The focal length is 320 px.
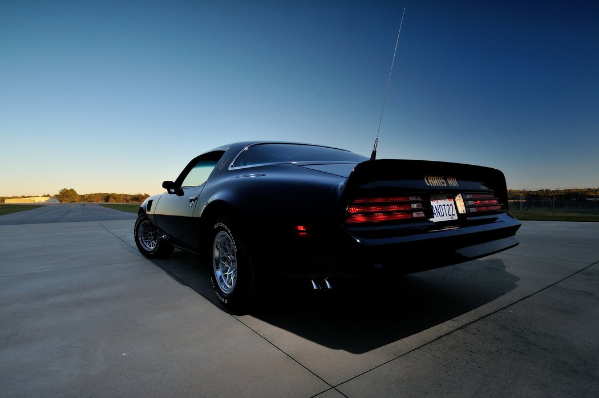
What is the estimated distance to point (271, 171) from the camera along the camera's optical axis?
7.64 feet

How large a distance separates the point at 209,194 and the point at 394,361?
1909 mm

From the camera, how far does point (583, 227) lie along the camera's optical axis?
8414 mm

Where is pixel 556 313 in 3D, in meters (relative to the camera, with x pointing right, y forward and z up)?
(1.77, 2.19, -0.79)

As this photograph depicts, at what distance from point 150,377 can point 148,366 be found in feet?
0.37

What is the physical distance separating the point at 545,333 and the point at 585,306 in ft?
2.56

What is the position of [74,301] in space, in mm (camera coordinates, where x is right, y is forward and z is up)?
(-1829, 2582, -832)

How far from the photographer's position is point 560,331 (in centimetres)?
192

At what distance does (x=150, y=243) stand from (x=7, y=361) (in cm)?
299

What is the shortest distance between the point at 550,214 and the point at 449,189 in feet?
70.6

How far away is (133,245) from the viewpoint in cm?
568

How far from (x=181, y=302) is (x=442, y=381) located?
1950 mm

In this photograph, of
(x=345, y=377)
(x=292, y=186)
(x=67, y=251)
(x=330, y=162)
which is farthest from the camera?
(x=67, y=251)

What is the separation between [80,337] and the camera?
1919 millimetres

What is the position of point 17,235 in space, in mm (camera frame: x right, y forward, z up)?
(-6517, 7355, -839)

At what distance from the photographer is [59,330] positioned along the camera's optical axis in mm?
2029

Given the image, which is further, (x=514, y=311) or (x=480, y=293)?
(x=480, y=293)

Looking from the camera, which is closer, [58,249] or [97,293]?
[97,293]

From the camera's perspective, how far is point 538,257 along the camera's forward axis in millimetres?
4062

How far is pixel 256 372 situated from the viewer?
5.02ft

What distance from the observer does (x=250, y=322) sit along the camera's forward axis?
7.04 feet

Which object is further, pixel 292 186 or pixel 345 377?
pixel 292 186

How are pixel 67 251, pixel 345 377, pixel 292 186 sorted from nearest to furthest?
pixel 345 377, pixel 292 186, pixel 67 251
